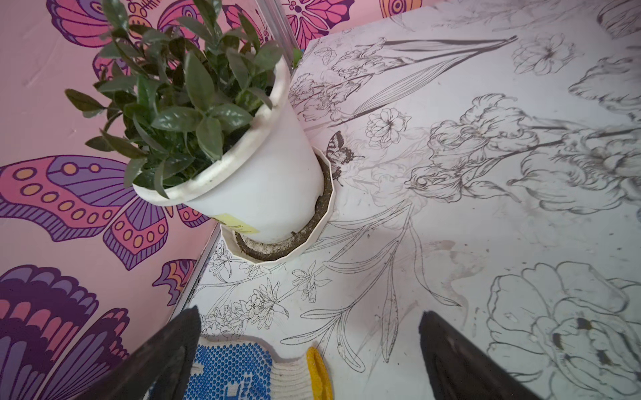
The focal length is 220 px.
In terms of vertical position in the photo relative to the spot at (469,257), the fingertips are further down.
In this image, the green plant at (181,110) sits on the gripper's left.
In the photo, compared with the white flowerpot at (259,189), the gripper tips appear lower.
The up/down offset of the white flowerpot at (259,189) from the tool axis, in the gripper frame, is 0.006m up.
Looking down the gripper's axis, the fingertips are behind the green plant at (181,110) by 0.067m.
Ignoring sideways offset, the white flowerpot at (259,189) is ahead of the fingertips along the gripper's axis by 0.112m.
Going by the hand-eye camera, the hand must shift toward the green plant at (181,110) up.
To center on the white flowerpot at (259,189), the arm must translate left.
